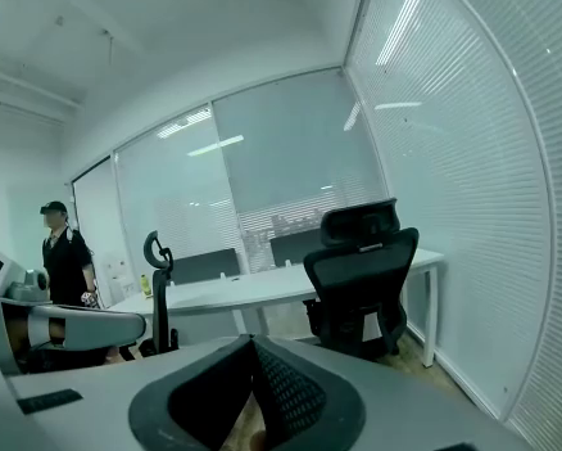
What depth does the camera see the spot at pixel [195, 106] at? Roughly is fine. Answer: about 1.58 metres
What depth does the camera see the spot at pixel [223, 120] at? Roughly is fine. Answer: about 1.58 metres
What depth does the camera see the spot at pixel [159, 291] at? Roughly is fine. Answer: about 0.64 metres
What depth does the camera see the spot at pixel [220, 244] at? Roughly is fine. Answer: about 1.59 metres
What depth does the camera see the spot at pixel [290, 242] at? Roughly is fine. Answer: about 1.54 metres
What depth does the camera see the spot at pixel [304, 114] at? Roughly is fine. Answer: about 1.55 metres
